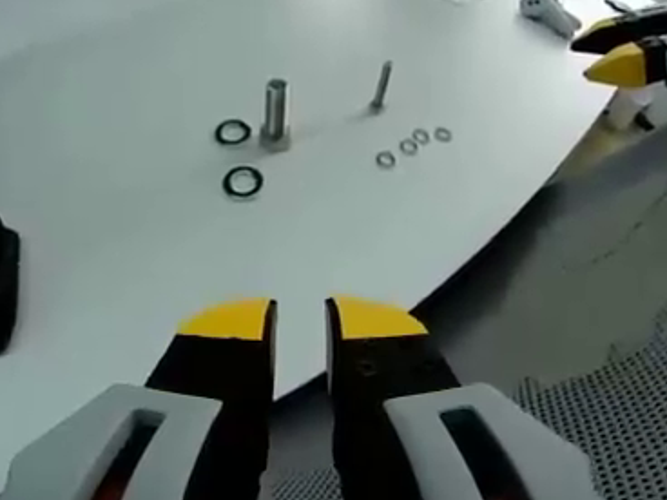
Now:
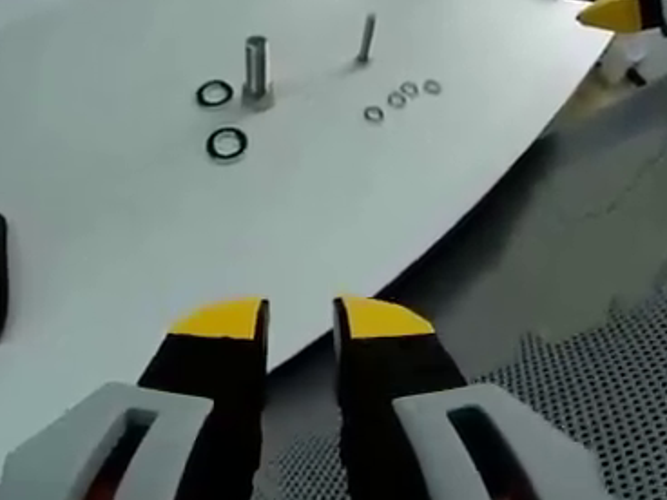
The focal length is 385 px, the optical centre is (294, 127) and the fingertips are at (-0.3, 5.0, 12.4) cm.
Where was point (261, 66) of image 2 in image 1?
[281, 109]
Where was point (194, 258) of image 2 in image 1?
[205, 288]
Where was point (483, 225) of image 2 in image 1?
[487, 270]
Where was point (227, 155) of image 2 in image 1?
[242, 193]
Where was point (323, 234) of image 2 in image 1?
[332, 273]
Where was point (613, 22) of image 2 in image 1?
[618, 78]
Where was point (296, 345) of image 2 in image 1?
[300, 378]
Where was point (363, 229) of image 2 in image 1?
[371, 269]
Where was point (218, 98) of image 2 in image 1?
[236, 137]
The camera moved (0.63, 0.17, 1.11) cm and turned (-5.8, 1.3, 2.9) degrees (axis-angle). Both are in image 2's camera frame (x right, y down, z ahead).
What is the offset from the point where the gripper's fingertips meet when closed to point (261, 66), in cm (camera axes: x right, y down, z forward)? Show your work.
Same point in image 1: (281, 109)
Lens distortion: small
Without the rotation = (281, 109) rotated by (5.8, -1.3, -2.9) degrees = (270, 71)
Shift in x = 270 - 261 = 9 px, too small to triangulate
Depth ≈ 32.3 cm
Right of the camera = (x - centre x) × depth / focal length = (261 - 294) × 32.3 / 385 = -2.8 cm
Down from the camera = (y - centre y) × depth / focal length = (66 - 127) × 32.3 / 385 = -5.1 cm
Offset = (right, down, depth) - fingertips = (-2.8, -5.1, 32.3) - (-0.3, 5.0, 12.4) = (-2.5, -10.1, 19.9) cm
If I closed now, would that point be between the fingertips? no
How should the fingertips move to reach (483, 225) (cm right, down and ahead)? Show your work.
Same point in image 1: (487, 270)
Lens distortion: too large to triangulate
Depth ≈ 28.9 cm
Right of the camera ≈ 15.9 cm
Down from the camera ≈ 8.3 cm
Offset = (right, down, depth) - fingertips = (15.9, 8.3, 28.9) - (-0.3, 5.0, 12.4) = (16.2, 3.3, 16.5) cm
If I closed now, would that point be between the fingertips? no
